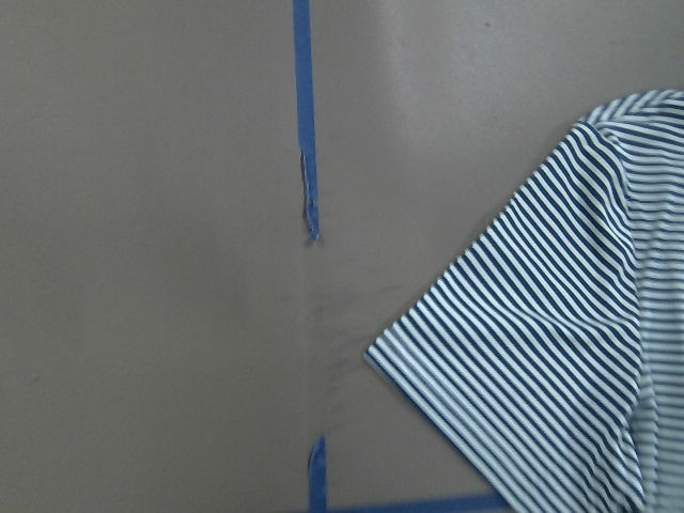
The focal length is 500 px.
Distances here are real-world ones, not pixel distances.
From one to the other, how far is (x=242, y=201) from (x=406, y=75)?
12.9 cm

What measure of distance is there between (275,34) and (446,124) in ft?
0.383

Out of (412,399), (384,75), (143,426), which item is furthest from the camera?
(384,75)

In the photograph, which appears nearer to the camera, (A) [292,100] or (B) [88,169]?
(B) [88,169]

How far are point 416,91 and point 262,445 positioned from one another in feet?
0.740

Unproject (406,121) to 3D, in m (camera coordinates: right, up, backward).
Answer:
(0.039, 0.084, -0.304)

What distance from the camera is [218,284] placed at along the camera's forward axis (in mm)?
274

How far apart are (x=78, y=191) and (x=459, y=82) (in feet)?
0.763

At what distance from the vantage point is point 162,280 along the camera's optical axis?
27.0cm

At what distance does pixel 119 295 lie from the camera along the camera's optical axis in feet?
0.872

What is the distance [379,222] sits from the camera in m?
0.293

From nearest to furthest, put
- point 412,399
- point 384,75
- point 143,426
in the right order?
point 143,426, point 412,399, point 384,75

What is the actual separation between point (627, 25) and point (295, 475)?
0.358 metres

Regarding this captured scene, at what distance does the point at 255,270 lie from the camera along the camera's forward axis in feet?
0.913

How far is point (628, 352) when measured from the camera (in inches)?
11.51

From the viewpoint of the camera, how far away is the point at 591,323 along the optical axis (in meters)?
0.297

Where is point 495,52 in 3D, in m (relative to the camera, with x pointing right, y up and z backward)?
(0.098, 0.132, -0.318)

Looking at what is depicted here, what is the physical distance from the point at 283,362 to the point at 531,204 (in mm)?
177

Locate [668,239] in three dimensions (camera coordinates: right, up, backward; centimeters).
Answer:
(20.6, 1.2, -31.3)

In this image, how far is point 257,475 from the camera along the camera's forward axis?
10.38 inches

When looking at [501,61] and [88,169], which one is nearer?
[88,169]

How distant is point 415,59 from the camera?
1.016 ft

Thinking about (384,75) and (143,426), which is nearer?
(143,426)
